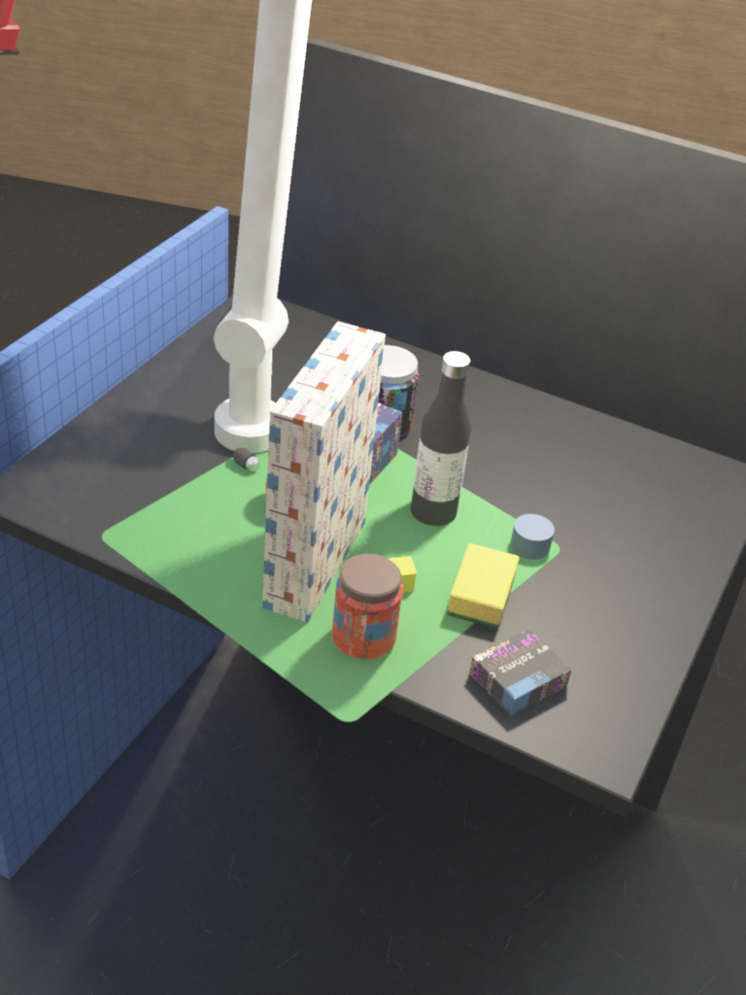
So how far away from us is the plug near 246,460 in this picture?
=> Along the camera's viewing axis, the plug near 246,460 is 1.59 meters out.
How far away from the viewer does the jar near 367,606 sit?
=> Relative to the camera, the jar near 367,606 sits at a depth of 1.30 meters.
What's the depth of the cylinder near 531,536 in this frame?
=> The distance from the camera to the cylinder near 531,536 is 1.49 meters.
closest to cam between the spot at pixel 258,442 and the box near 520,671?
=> Between the box near 520,671 and the spot at pixel 258,442, the nearer to the camera turns out to be the box near 520,671.
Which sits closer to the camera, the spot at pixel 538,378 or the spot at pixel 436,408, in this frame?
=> Depth-wise, of the spot at pixel 538,378 and the spot at pixel 436,408, the nearer is the spot at pixel 436,408.
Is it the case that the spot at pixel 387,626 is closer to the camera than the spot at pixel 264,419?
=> yes
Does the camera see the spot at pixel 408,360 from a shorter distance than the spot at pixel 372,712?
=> yes
